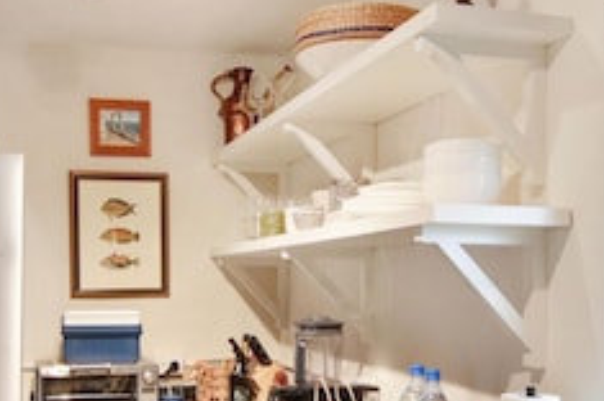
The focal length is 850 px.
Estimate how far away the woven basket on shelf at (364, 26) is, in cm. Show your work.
Edges: (295, 29), (416, 13)
Actual size ≈ 28.0 cm
Size in pixels = sqrt((416 - 295)^2 + (29 - 13)^2) = 122 px
Distance from the camera = focal length * actual size / size in pixels = 850 * 28.0 / 122 = 195.1 cm
